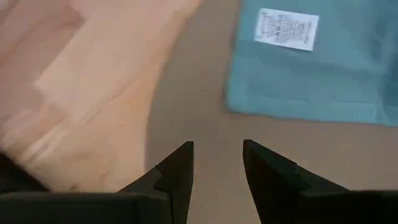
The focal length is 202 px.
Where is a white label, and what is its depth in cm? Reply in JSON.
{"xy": [287, 28], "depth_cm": 14.6}
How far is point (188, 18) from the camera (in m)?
0.146
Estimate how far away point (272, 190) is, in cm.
7.1
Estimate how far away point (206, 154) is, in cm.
16.0
